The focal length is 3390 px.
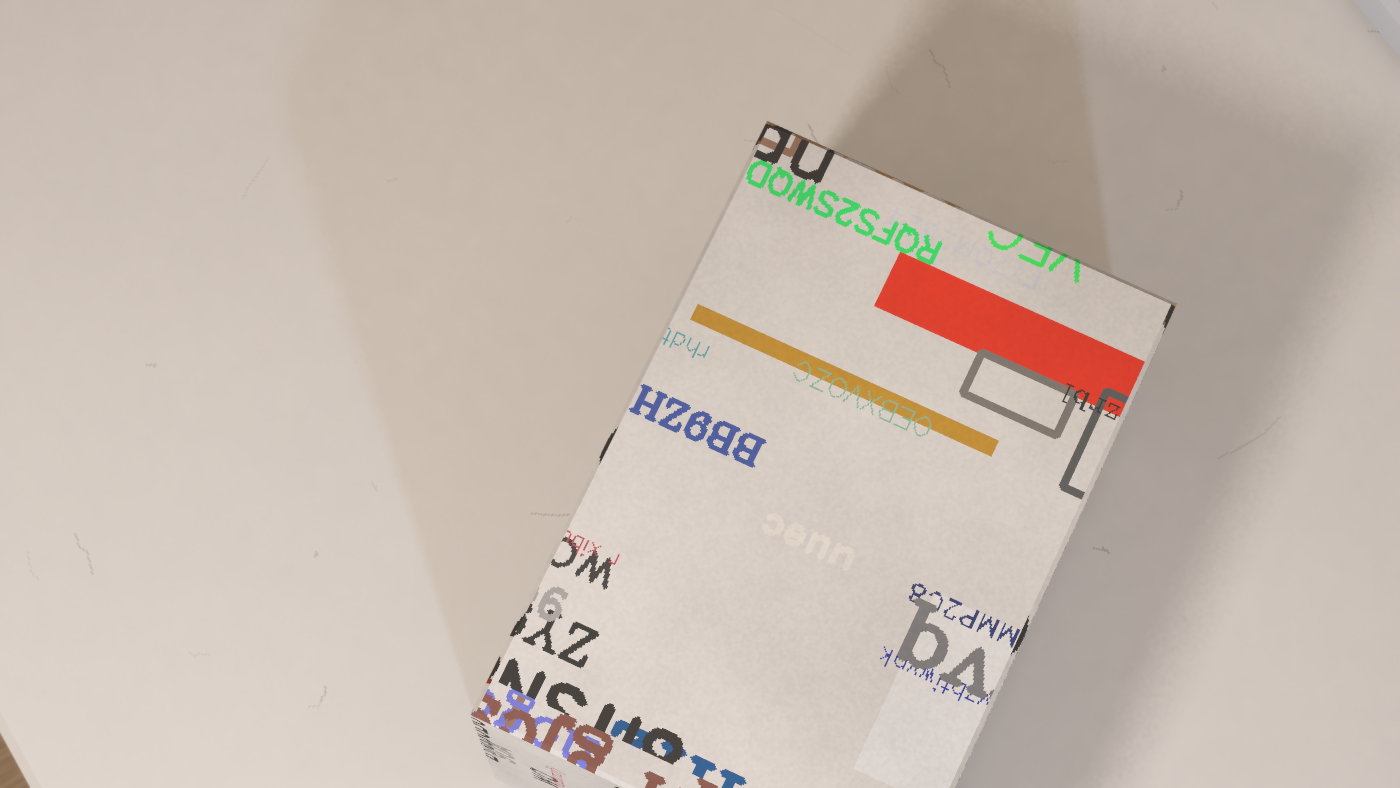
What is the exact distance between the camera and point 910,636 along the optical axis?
1.827 ft

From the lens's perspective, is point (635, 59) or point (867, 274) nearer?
point (867, 274)

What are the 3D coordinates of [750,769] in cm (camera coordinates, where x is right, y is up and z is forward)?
(0.8, -6.1, 55.1)

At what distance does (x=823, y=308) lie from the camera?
57.2 centimetres

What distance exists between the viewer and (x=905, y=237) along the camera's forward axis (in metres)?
0.575

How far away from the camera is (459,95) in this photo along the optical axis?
65.4 cm

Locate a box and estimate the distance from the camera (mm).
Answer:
[822, 497], 563 mm

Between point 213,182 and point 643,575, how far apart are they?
0.465 ft

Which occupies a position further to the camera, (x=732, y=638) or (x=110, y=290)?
(x=110, y=290)

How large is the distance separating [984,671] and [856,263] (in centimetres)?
7.3

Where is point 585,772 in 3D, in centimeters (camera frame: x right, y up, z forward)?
(-1.9, -6.2, 55.5)

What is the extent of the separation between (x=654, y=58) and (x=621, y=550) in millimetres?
132

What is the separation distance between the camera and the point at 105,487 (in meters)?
0.633

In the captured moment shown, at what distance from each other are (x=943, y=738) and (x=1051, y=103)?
0.504ft

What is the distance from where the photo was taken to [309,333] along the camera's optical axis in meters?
0.641

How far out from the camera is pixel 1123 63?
0.655 m

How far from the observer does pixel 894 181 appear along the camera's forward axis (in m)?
0.578
